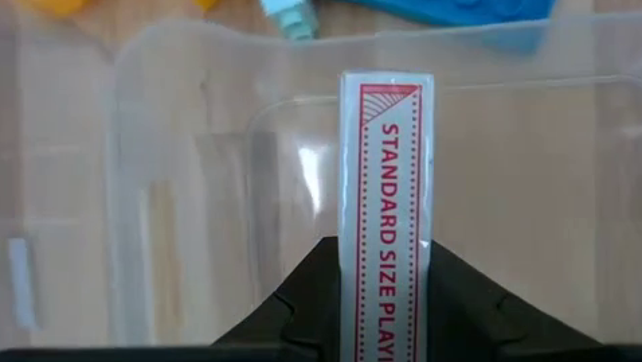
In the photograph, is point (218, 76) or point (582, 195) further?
point (218, 76)

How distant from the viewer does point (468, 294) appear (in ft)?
0.237

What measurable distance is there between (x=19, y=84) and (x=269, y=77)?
128 mm

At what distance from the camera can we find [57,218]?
0.715 feet

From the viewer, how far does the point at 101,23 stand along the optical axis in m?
0.210

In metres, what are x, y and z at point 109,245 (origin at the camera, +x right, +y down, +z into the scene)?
(-0.102, 0.031, 0.213)

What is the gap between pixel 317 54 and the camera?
0.632ft

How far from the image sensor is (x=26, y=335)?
22.3 centimetres

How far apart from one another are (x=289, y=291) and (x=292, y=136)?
0.126 meters

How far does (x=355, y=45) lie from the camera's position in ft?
0.620

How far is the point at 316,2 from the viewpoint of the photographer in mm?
189

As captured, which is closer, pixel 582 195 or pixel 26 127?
pixel 582 195

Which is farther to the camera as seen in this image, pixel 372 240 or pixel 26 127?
pixel 26 127

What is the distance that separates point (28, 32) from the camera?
21.8 cm

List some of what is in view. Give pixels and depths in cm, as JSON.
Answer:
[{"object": "upright card pack", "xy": [383, 209], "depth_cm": 8.6}]

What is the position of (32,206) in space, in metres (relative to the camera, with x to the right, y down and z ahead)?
(-0.143, 0.013, 0.220)

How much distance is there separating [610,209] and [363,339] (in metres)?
0.141
